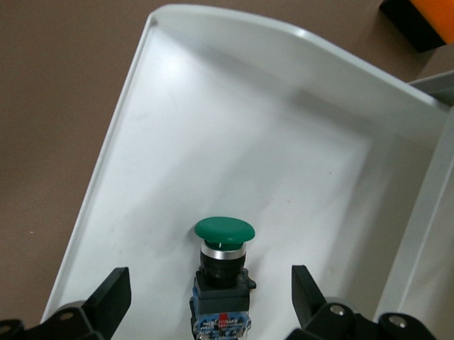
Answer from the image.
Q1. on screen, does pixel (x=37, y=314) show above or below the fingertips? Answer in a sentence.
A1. Pixel (x=37, y=314) appears below the fingertips in the camera image.

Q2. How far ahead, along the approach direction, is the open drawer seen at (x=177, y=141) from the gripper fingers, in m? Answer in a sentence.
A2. To be level with the open drawer seen at (x=177, y=141), the gripper must still advance 0.030 m.

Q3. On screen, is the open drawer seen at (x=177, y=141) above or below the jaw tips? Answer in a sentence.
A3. The open drawer seen at (x=177, y=141) appears above the jaw tips in the frame.

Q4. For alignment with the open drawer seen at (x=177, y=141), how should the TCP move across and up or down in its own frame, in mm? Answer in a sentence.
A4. To center the open drawer seen at (x=177, y=141) on the tool axis, the gripper moves 23 mm to the left and 77 mm up.

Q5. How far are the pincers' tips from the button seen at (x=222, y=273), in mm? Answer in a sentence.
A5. The separation between the fingertips and the button seen at (x=222, y=273) measures 9 mm.

